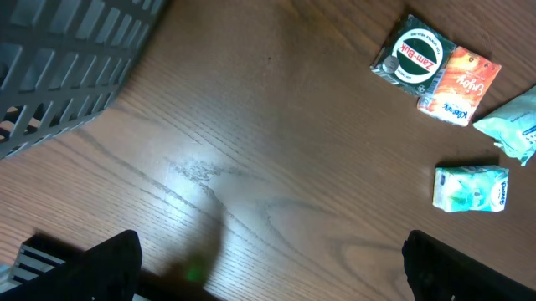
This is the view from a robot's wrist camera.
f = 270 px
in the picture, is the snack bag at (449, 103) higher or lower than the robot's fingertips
In the picture, the snack bag at (449, 103) appears higher than the robot's fingertips.
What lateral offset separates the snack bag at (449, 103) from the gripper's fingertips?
Estimate: 19.6 cm to the right.
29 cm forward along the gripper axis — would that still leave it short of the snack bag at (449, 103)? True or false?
False.
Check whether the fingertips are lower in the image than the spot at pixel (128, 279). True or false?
False.
